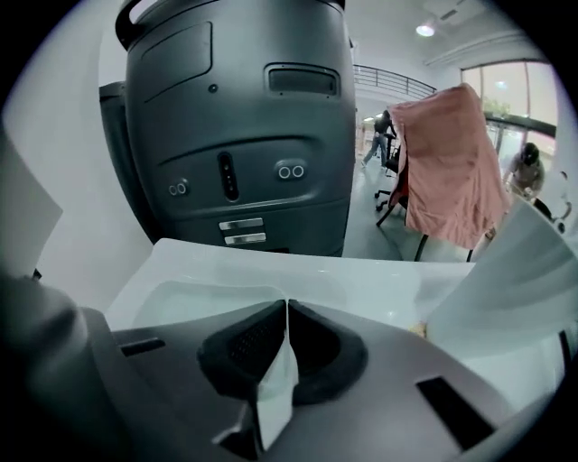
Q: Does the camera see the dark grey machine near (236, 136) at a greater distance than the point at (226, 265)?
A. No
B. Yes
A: B. Yes
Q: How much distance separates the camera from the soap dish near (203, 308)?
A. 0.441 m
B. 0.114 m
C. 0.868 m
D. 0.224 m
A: B. 0.114 m
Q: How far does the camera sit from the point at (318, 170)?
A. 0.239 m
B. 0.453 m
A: A. 0.239 m
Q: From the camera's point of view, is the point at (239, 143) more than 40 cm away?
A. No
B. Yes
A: A. No
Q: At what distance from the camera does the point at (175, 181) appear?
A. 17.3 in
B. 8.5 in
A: B. 8.5 in
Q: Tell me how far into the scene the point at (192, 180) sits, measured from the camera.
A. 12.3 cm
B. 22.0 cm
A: B. 22.0 cm
